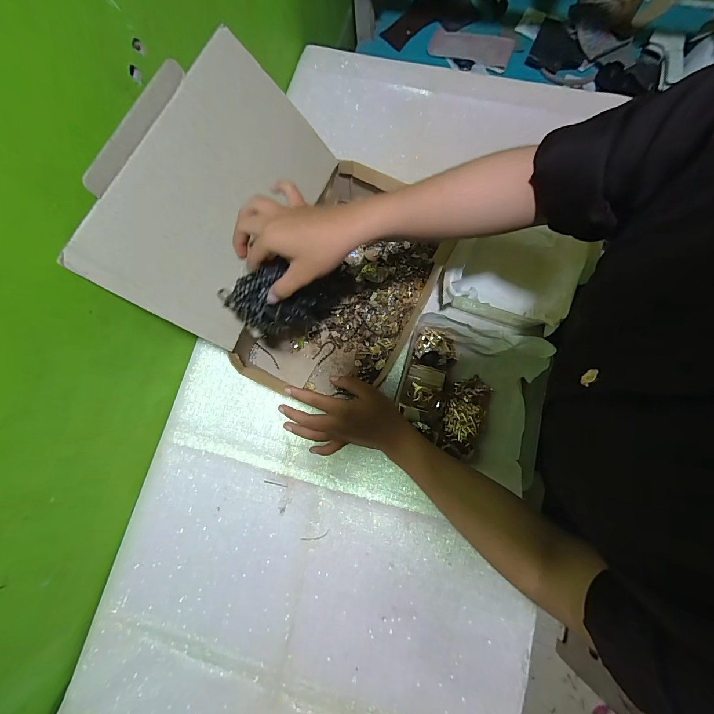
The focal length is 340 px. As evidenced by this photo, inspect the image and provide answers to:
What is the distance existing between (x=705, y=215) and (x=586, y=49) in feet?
2.74

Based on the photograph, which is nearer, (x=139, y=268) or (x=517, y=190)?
(x=517, y=190)

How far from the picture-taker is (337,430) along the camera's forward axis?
401mm

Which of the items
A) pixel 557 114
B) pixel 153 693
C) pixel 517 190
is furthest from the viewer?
pixel 557 114

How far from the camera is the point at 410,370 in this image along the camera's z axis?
1.579 ft

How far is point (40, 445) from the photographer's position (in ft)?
1.15

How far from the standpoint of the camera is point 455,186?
0.31 meters

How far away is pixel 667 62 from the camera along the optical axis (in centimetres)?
70.2

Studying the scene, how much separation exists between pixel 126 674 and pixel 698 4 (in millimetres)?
1645

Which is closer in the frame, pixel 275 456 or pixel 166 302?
pixel 166 302

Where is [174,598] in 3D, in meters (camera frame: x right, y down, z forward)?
(-0.264, 0.350, 0.489)

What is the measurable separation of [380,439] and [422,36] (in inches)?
37.42

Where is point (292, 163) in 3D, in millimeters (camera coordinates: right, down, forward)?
(-85, -254, 443)

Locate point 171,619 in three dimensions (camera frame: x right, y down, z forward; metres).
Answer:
(-0.267, 0.378, 0.485)

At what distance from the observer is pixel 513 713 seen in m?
0.43

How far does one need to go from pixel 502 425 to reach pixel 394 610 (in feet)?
0.99

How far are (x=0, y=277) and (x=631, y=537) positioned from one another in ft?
2.04

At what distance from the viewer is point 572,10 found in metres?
0.73

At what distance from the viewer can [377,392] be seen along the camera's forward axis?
41.2cm

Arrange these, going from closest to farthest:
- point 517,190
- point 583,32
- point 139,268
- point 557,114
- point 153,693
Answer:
point 517,190 → point 139,268 → point 153,693 → point 557,114 → point 583,32

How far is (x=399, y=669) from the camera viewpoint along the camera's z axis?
1.502 feet

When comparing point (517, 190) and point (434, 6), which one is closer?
point (517, 190)

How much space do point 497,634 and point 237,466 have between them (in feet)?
1.41
